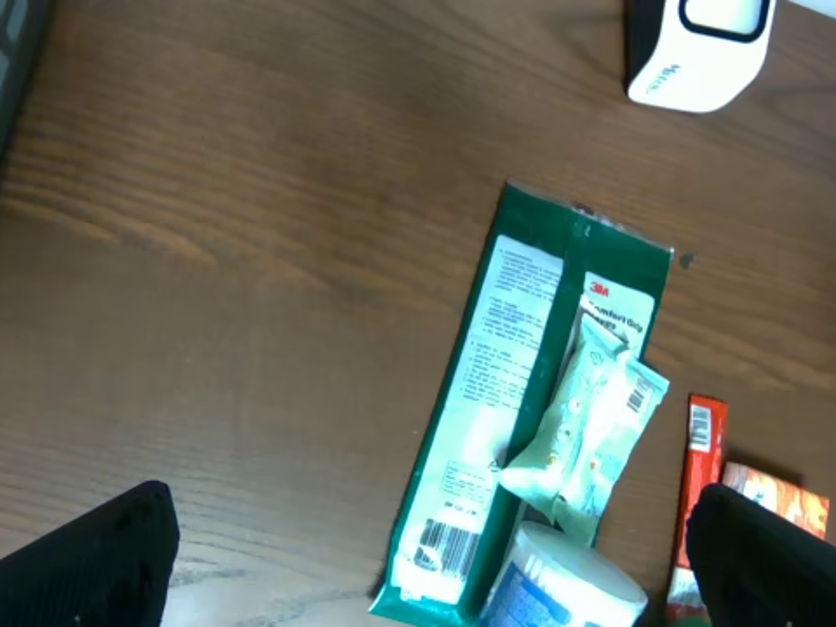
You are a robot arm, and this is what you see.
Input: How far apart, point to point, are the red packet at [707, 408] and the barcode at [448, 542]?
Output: About 222 mm.
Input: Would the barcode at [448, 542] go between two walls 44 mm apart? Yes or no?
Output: Yes.
